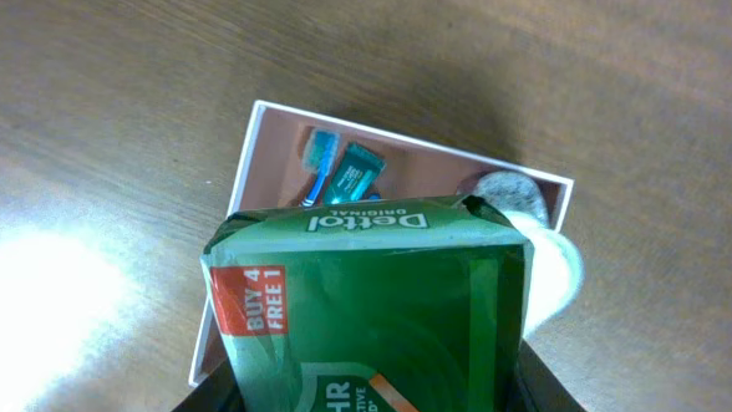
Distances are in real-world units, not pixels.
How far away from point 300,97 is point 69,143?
22.3cm

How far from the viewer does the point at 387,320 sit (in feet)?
0.210

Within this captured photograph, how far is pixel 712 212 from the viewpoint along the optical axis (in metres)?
0.307

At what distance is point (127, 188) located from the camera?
1.168 ft

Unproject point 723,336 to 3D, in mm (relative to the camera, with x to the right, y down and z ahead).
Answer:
(270, 99, 312)

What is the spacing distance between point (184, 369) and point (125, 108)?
24.1cm

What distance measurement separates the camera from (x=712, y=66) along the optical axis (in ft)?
0.989

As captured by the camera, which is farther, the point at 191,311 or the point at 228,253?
the point at 191,311

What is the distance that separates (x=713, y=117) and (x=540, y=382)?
0.344 m

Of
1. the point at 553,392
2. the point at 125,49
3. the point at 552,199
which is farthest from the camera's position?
the point at 125,49

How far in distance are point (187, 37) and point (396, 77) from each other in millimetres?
184

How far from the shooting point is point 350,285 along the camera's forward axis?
63 millimetres

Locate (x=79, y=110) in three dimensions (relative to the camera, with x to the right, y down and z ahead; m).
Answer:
(-0.262, -0.087, 0.356)

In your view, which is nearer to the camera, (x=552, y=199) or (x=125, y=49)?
(x=552, y=199)

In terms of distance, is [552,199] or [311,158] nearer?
[552,199]

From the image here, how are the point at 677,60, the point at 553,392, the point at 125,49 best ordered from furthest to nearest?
the point at 125,49 → the point at 677,60 → the point at 553,392

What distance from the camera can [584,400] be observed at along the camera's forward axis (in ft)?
1.066

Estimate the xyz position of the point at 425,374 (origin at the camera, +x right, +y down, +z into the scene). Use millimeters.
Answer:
(10, 27, 66)

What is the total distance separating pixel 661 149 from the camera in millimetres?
308

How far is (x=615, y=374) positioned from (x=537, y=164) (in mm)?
176

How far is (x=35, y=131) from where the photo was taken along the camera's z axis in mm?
362

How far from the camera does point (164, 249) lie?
0.356 m
